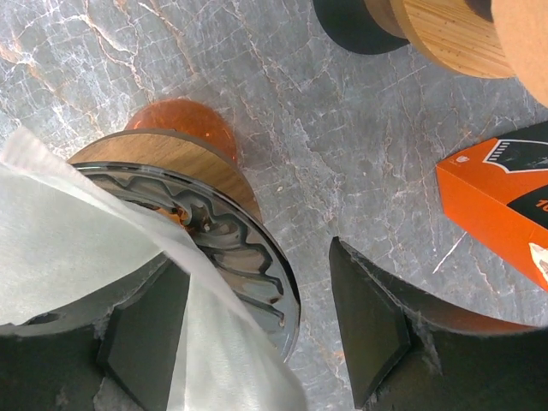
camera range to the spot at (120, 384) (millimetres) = 75
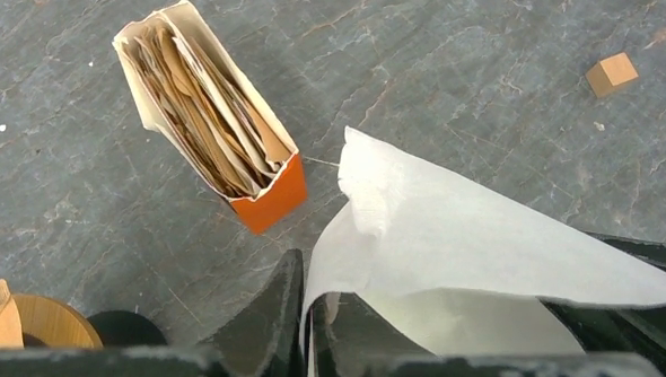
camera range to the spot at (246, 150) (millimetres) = 298
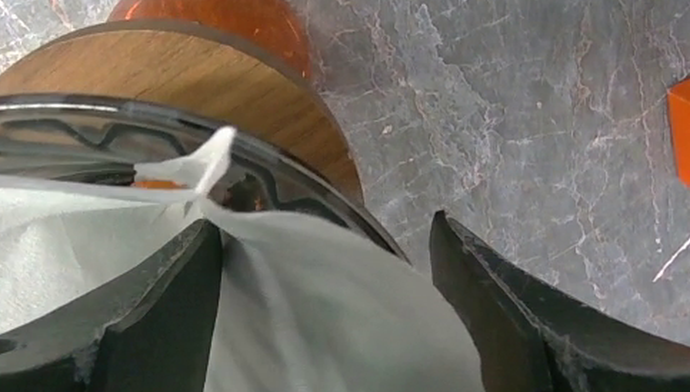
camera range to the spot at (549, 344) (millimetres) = 76
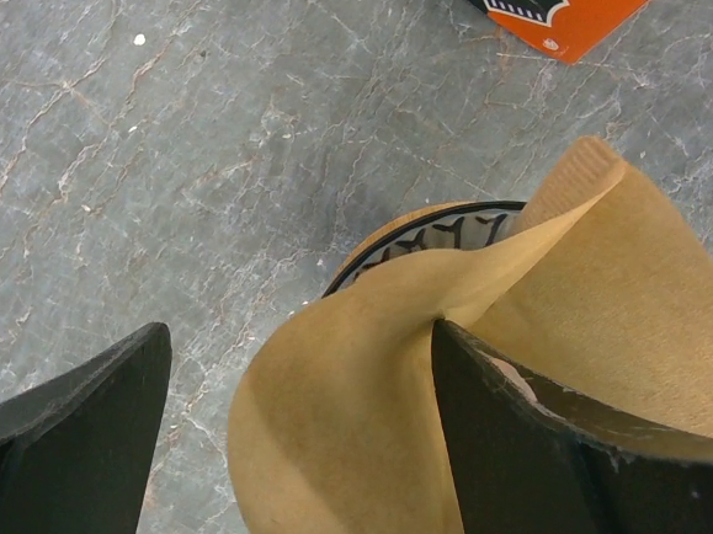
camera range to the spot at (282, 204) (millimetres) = 321
